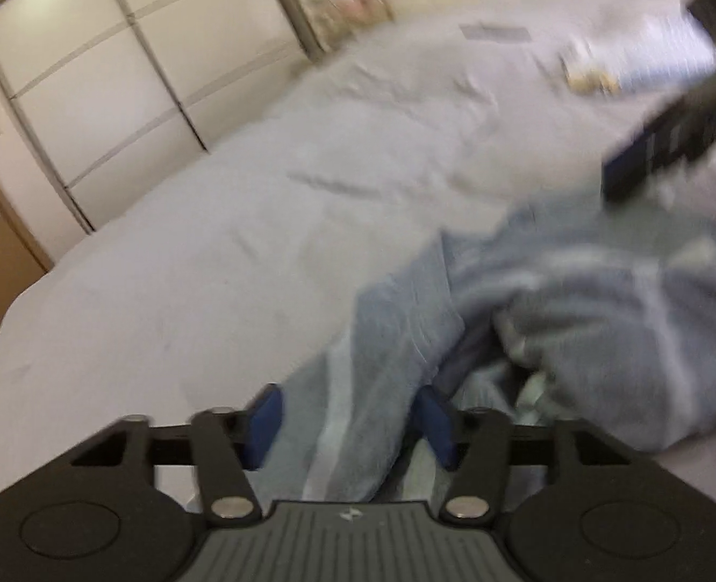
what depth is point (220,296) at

Around 0.358 m

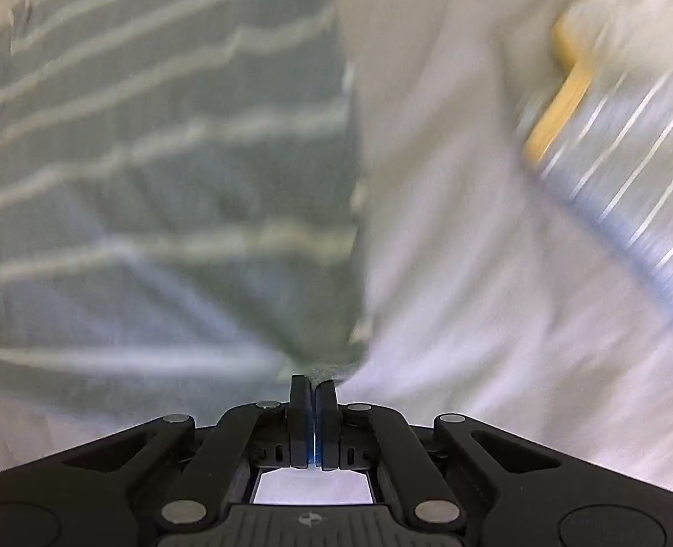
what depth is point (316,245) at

Around 0.209 m

